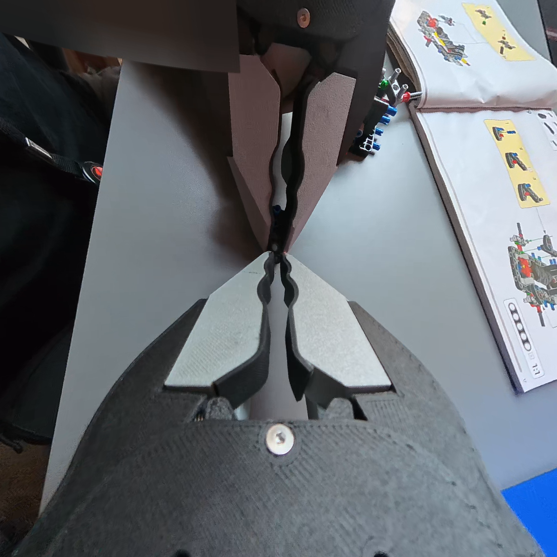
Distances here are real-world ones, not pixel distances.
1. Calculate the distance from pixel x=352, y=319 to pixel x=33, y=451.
0.990 m
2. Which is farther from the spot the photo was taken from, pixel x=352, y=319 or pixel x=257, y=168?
Pixel x=257, y=168
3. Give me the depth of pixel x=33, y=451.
0.632 m
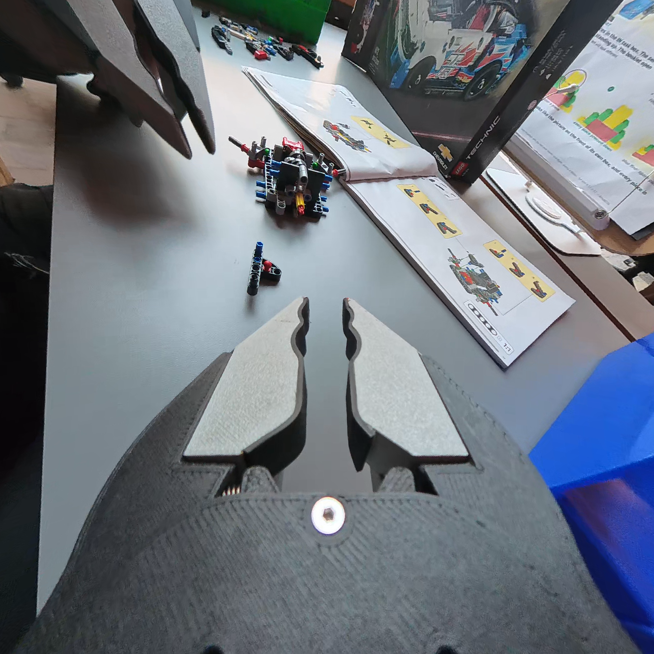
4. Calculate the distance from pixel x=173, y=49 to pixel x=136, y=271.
0.153 m
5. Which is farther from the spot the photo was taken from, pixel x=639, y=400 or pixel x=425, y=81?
Pixel x=425, y=81
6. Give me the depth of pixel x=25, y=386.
0.187 m
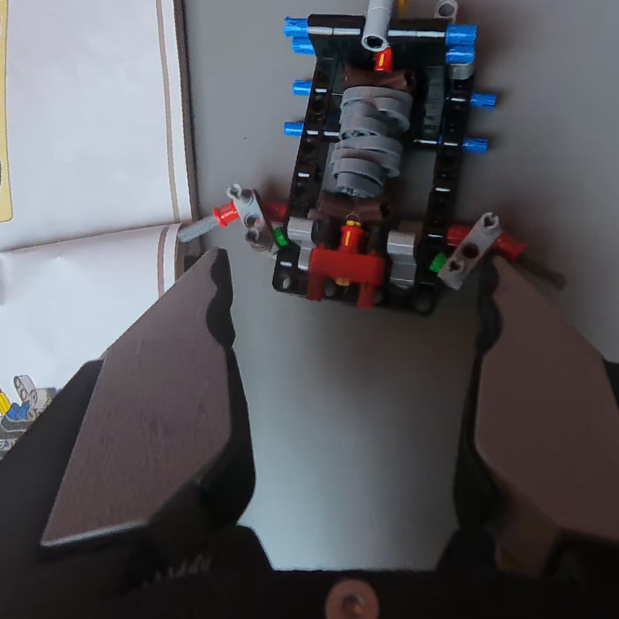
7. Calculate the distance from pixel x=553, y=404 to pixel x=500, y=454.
0.016 m
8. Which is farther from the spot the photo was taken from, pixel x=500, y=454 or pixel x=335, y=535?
Pixel x=335, y=535
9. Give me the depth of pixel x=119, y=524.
0.066 m
